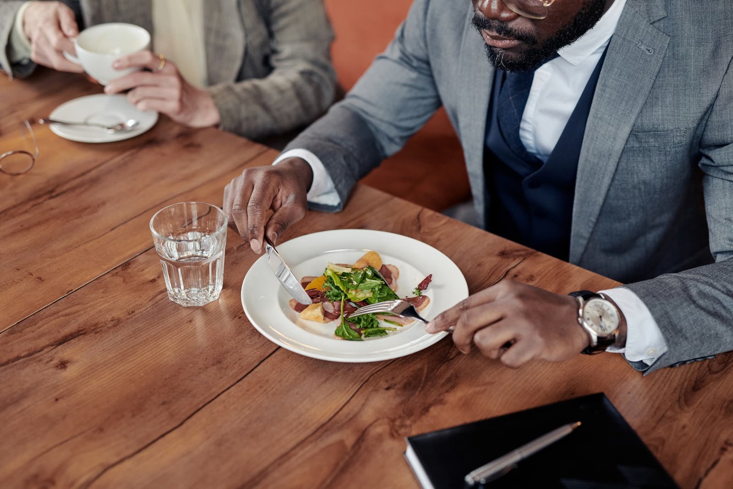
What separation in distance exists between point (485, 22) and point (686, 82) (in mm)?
409

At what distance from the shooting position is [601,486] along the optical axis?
75cm

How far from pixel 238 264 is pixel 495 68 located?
73cm

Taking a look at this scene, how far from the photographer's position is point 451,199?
220 cm

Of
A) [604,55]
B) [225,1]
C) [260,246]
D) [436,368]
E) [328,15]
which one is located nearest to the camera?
[436,368]

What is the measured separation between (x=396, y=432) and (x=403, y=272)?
35 centimetres

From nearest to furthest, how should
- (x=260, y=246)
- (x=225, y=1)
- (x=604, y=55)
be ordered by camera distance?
1. (x=260, y=246)
2. (x=604, y=55)
3. (x=225, y=1)

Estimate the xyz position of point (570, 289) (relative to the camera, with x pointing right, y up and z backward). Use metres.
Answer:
(0.35, -0.08, -1.10)

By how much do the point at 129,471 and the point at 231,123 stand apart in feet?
4.15

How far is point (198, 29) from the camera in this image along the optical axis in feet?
7.20

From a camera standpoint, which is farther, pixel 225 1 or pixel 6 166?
pixel 225 1

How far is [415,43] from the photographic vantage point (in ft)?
5.29

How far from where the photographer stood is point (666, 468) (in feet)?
2.65

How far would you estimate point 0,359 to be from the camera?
949 millimetres

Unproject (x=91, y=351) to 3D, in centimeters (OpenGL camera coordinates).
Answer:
(-41, -16, -96)

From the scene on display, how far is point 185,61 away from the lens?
2.29 metres

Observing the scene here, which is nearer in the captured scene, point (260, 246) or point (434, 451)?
point (434, 451)

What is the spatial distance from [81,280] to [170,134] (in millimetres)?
589

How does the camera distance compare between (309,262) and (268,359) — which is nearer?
(268,359)

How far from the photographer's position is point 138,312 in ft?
3.43

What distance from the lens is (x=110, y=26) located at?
169 centimetres

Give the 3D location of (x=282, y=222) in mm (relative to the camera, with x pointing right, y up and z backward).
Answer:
(-157, 40, -1210)

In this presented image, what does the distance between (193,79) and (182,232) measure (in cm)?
131
